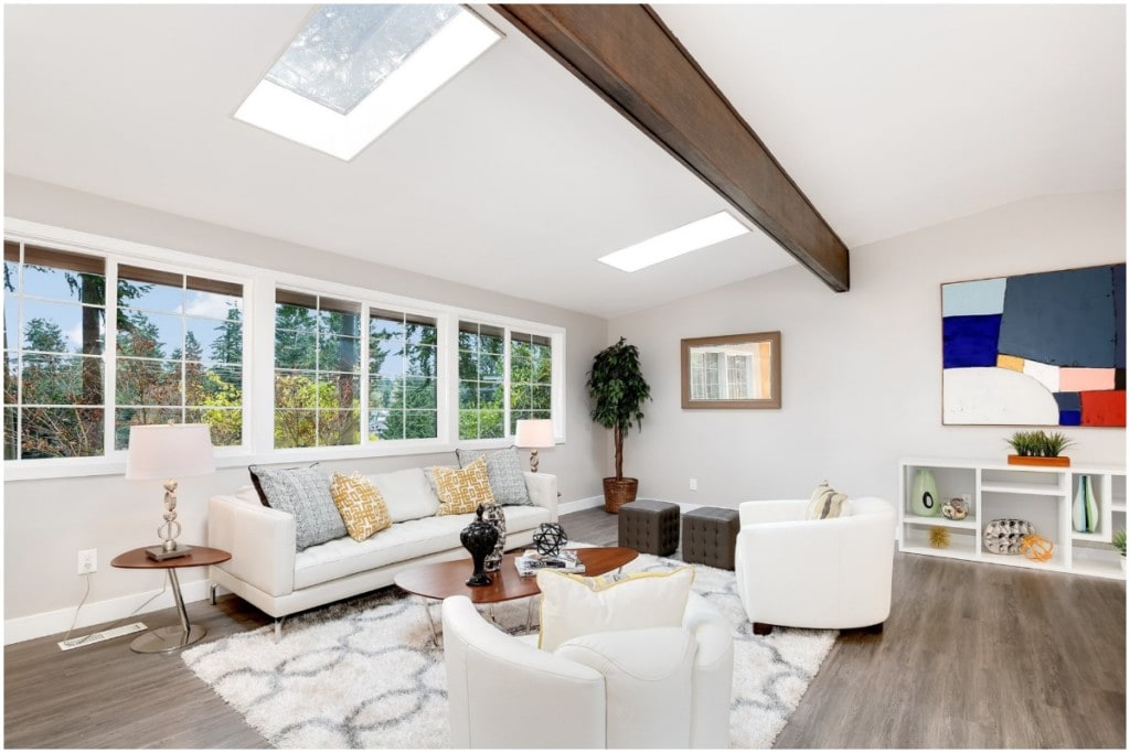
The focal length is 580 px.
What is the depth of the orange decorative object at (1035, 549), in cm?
456.2
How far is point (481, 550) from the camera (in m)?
2.87
